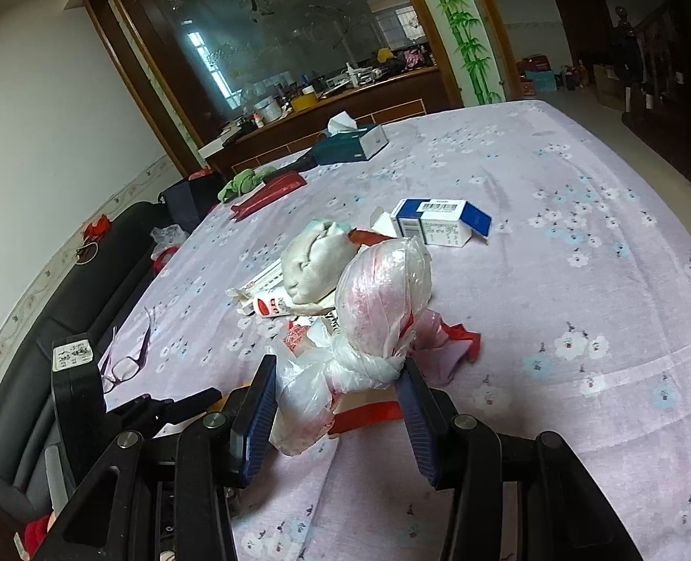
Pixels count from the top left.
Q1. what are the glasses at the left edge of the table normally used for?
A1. they're worn to help someone see more clearly.

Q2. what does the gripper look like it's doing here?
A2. it seems to be picking up or moving a tied-up plastic bag.

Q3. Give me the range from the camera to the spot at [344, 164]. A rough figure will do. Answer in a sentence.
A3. Its depth is about 59 cm.

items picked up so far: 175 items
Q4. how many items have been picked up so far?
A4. 175 items

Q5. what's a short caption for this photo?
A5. gripper at a cluttered floral table

